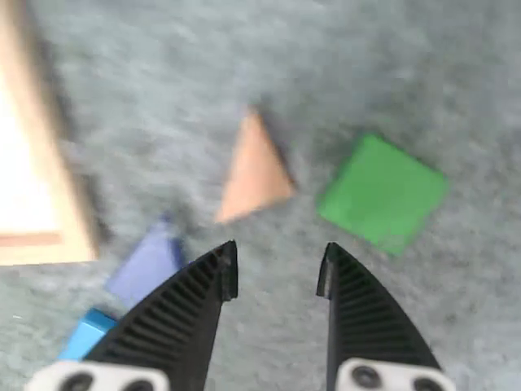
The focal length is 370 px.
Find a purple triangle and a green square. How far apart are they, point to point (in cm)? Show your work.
Purple triangle: at (148, 264), depth ~ 15.6 cm
Green square: at (382, 191), depth ~ 13.3 cm
Offset across the image ~ 9.6 cm
Depth offset = 15.6 - 13.3 = 2.3 cm
Distance = sqrt(offset across the image**2 + depth offset**2) = sqrt(9.6**2 + 2.3**2) = 9.9 cm
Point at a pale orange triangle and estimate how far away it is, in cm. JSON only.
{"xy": [253, 169], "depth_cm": 13.6}
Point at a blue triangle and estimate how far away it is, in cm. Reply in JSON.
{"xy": [85, 335], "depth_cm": 17.2}
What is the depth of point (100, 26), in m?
0.122
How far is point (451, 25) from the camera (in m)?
0.116
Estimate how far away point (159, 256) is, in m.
0.154
